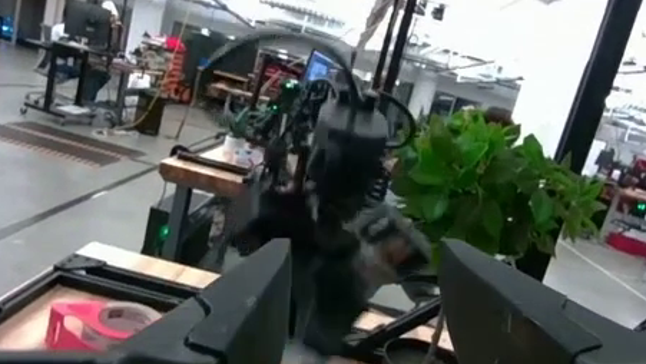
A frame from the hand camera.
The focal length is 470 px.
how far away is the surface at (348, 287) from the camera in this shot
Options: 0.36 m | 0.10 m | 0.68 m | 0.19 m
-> 0.36 m
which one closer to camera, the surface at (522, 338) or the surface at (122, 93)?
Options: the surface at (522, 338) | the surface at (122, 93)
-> the surface at (522, 338)
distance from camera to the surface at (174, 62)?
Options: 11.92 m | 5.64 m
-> 5.64 m
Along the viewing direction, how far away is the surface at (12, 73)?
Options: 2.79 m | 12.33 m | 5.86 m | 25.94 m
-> 5.86 m
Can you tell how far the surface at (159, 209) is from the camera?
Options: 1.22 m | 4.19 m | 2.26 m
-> 2.26 m
